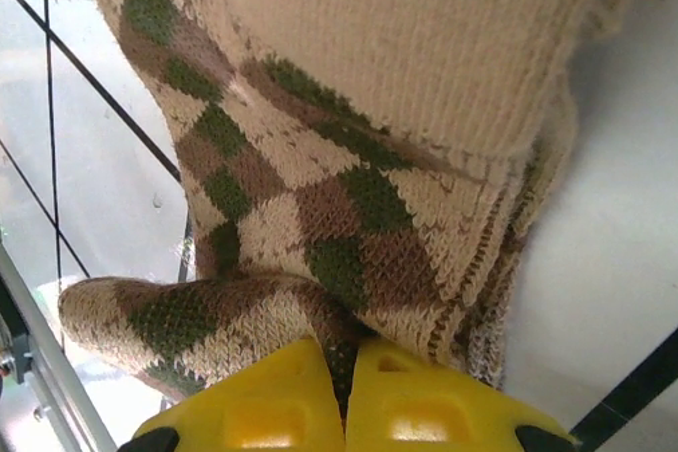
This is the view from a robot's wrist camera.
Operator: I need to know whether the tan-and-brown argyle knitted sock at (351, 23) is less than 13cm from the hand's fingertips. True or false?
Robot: true
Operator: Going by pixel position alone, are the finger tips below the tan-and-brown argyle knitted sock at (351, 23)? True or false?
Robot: true
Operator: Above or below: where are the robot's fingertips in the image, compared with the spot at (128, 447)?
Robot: above
